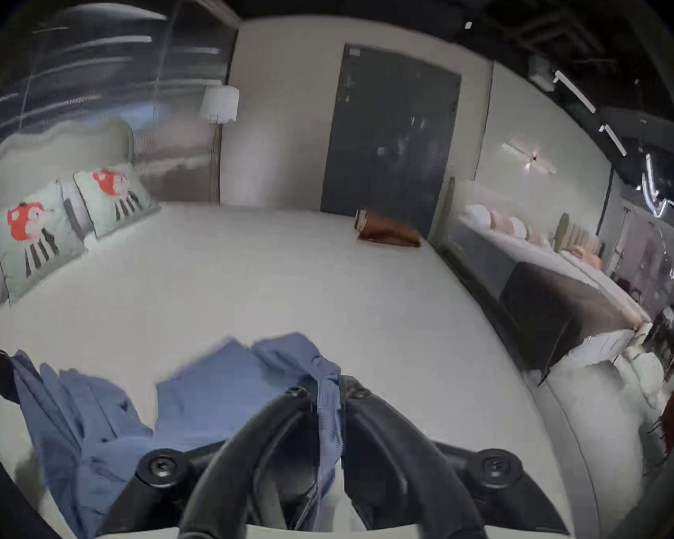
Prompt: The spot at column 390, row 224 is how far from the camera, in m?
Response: approximately 0.93 meters

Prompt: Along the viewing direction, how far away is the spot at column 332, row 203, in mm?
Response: approximately 2746 millimeters

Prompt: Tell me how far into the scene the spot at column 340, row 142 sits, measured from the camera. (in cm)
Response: approximately 238 centimeters

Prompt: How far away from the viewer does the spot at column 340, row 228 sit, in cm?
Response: approximately 100 centimeters

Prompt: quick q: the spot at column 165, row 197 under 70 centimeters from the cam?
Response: no

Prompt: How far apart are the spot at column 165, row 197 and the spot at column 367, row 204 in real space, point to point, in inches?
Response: approximately 89 inches

